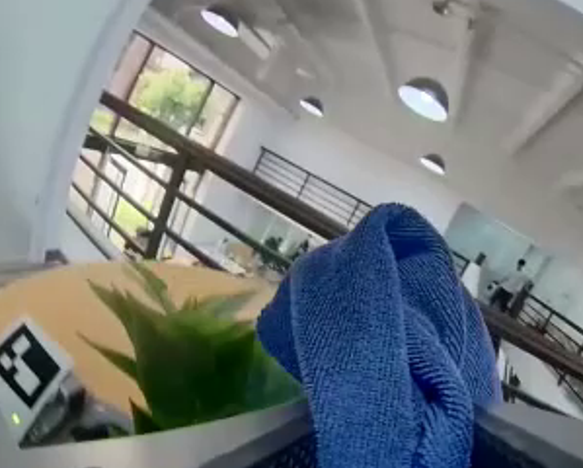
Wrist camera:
the plant seen at (199, 353) vs the cloth seen at (375, 390) nearer - The cloth.
point (334, 190) vs point (572, 18) nearer - Point (572, 18).
point (151, 336) vs point (394, 190) nearer - Point (151, 336).
